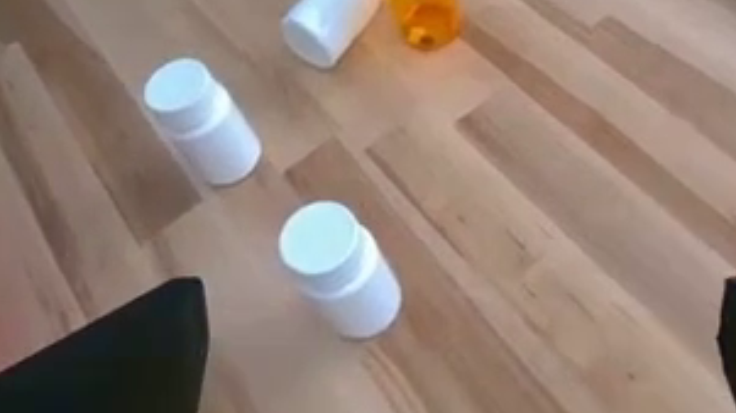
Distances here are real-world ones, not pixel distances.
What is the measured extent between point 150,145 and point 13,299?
0.118 meters

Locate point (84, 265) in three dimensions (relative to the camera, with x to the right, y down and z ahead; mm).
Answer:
(-161, 33, 460)

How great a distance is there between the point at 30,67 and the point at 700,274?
457 millimetres

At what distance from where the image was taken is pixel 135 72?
1.747ft

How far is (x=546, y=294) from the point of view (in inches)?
14.81

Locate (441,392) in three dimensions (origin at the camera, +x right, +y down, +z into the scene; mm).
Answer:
(34, 85, 366)

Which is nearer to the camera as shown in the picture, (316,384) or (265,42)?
(316,384)

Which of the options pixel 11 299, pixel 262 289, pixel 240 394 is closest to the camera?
pixel 240 394

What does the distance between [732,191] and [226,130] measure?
26.0cm

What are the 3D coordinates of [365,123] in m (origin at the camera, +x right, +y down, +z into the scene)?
(-0.001, -0.048, 0.457)

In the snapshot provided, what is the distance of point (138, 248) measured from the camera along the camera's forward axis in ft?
1.495

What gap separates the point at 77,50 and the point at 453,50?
0.271 m

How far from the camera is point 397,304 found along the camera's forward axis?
38.9 centimetres

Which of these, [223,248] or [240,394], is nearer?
[240,394]

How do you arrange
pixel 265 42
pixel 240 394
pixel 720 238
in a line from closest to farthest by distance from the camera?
pixel 720 238
pixel 240 394
pixel 265 42

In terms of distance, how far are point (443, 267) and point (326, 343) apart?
69 mm

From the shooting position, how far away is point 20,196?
50.1cm

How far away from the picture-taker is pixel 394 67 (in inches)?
18.63

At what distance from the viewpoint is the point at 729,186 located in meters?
0.377

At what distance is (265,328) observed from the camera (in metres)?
0.408

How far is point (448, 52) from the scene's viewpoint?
468mm

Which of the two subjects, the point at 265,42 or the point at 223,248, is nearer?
the point at 223,248
